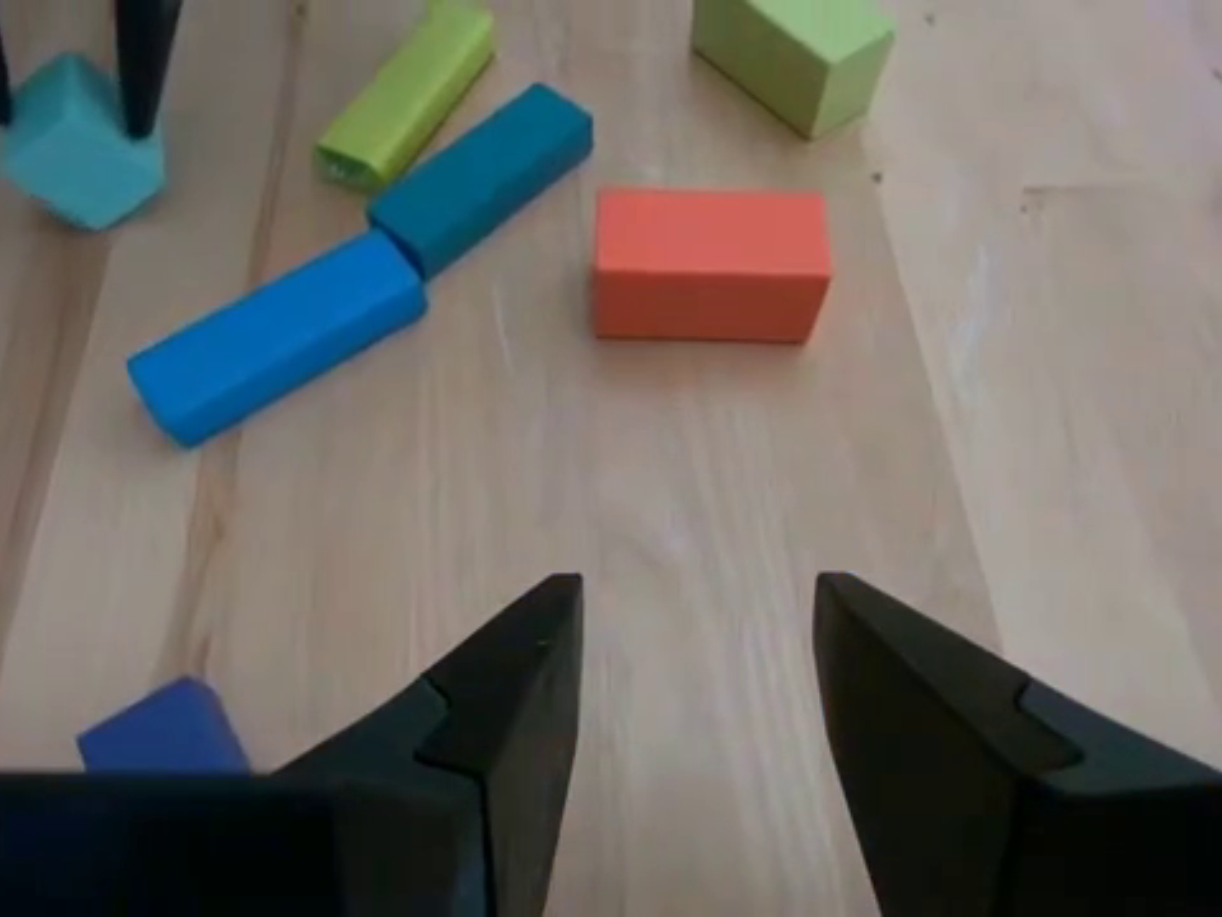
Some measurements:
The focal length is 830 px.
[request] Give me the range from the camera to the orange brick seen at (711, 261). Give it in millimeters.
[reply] The orange brick seen at (711, 261) appears at a camera distance of 210 mm.
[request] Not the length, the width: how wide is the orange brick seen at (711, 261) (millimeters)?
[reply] For the orange brick seen at (711, 261), the width is 39 mm.
